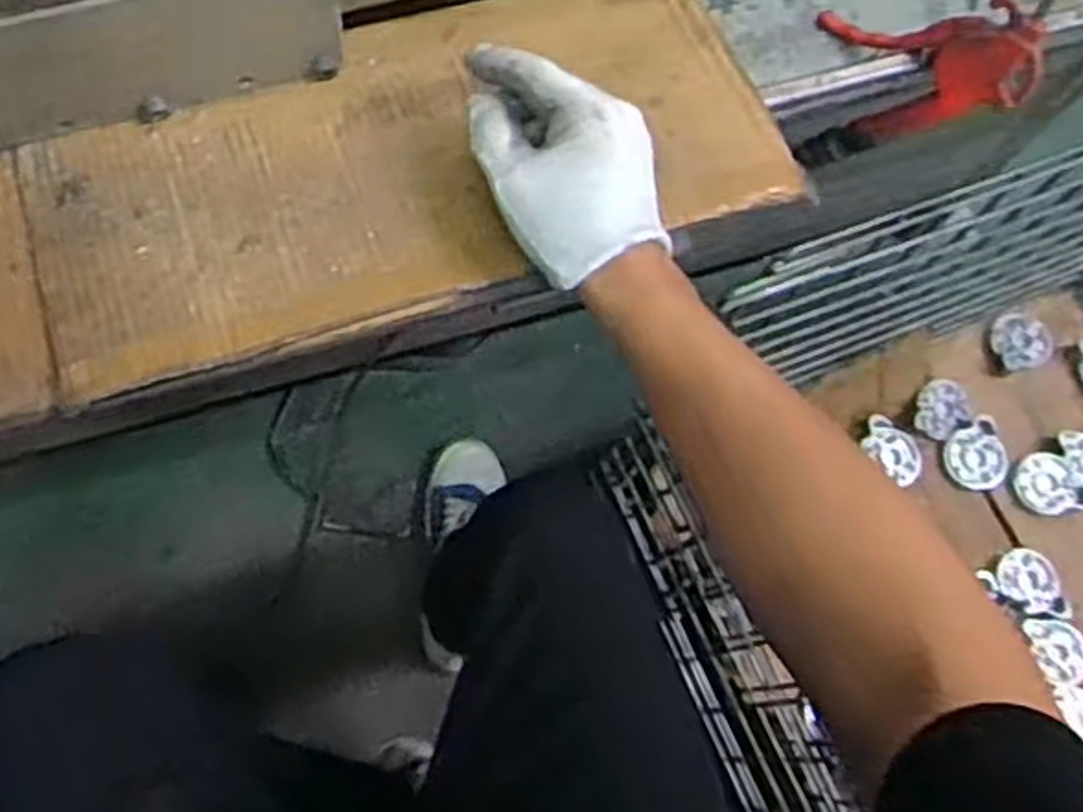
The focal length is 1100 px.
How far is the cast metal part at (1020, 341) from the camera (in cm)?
134.1
